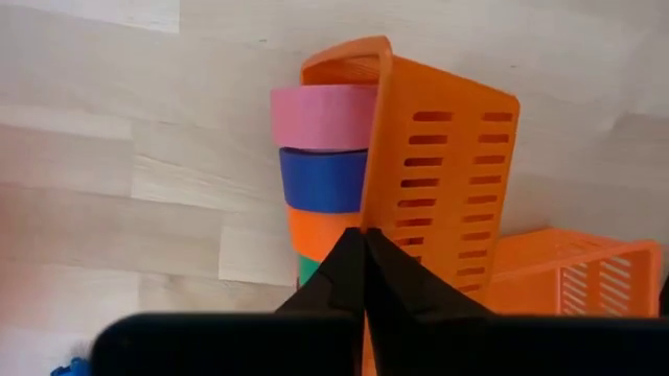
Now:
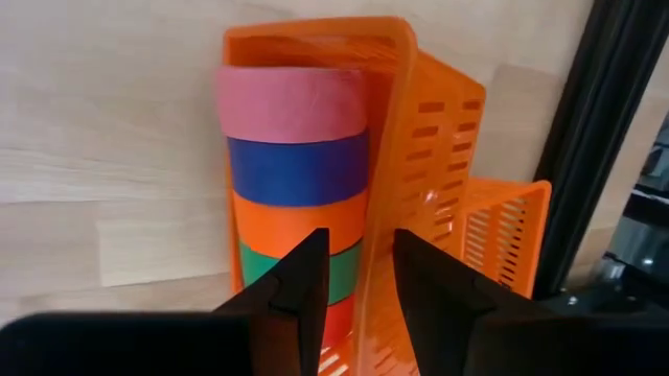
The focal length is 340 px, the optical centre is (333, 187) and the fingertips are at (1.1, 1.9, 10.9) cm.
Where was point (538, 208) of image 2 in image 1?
[645, 270]
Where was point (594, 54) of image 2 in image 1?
out of view
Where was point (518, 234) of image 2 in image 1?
[625, 295]
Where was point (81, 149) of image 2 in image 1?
[216, 168]
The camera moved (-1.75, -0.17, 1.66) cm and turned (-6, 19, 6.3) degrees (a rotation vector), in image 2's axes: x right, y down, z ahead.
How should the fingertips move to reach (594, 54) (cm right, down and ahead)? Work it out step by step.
In image 1: out of view, so can't triangulate
Depth ≈ 25.0 cm
Right of the camera ≈ 19.4 cm
Down from the camera ≈ -9.9 cm
From the fingertips = (right, down, depth) − fingertips = (19.4, -9.9, 25.0) − (1.1, 1.9, 10.9) = (18.3, -11.8, 14.1) cm
Between the fingers? no
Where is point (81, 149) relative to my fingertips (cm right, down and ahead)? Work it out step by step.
In image 1: (216, 168)
Lens distortion: small, but the parallax is too slight for a reliable depth
Depth ≈ 14.4 cm
Right of the camera = (x − centre x) × depth ÷ focal length = (81 − 333) × 14.4 ÷ 340 = -10.7 cm
Down from the camera = (y − centre y) × depth ÷ focal length = (149 − 187) × 14.4 ÷ 340 = -1.6 cm
From the fingertips = (right, down, depth) − fingertips = (-10.7, -1.6, 14.4) − (1.1, 1.9, 10.9) = (-11.8, -3.5, 3.5) cm
Between the fingers? no
